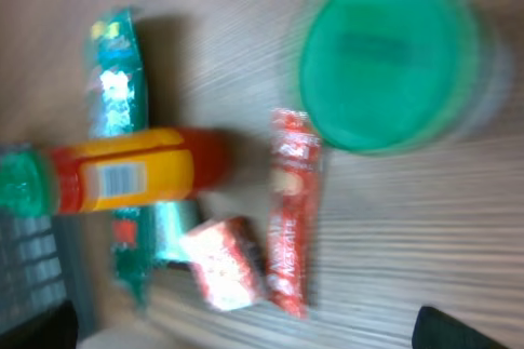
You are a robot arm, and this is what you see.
Is the gripper's aim off the jar lid at x=390, y=70 by no more than 40 millimeters? Write 1 for yes and 0 for no. 0
Range to the jar lid at x=390, y=70 (millimeters)? Reply in plain English. The camera is 125 millimeters from the jar lid at x=390, y=70.
